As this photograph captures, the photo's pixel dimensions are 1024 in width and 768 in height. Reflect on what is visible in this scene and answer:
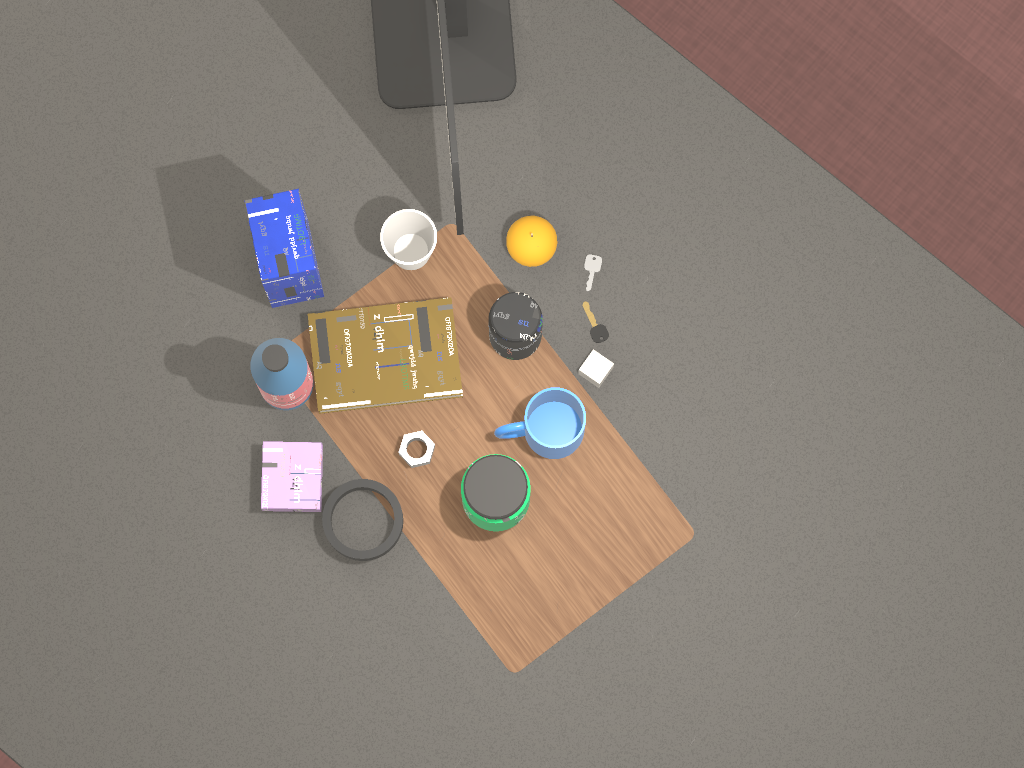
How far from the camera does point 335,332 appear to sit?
3682 millimetres

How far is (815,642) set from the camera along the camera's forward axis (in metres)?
3.64

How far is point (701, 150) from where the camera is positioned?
147.33 inches

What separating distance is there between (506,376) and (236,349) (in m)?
0.33

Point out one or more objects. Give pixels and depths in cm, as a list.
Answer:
- box (292, 476): 364.7 cm
- nut (414, 437): 366.2 cm

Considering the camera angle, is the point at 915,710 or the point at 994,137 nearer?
the point at 915,710

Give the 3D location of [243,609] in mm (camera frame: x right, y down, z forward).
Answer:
(-320, 269, 3649)

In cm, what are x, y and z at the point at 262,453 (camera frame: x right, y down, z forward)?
(-29.8, 8.3, 365.2)

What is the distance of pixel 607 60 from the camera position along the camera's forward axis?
376.1 cm

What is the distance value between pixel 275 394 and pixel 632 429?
1.436 ft

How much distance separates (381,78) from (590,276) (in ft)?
1.16

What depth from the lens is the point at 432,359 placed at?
12.062ft

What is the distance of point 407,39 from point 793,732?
3.159 ft

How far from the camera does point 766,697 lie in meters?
3.63

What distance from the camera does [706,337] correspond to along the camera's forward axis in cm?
370.4

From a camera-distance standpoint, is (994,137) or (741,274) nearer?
(741,274)

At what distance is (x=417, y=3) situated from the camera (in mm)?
3763
